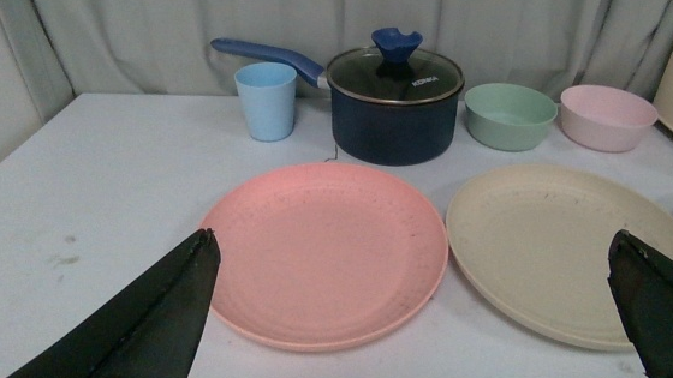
**Question:** If the gripper were to line up with the pink plate at column 326, row 249, would it shift left or right?
**Answer:** Left

**Question:** Would moving the gripper 10 cm in its pointing direction leave it still before the pink plate at column 326, row 249? True or false?
**Answer:** True

**Question:** In the wrist image, what vertical offset does the pink plate at column 326, row 249 have from the end effector's pointing axis (cm)?
**Answer:** 25.2 cm down

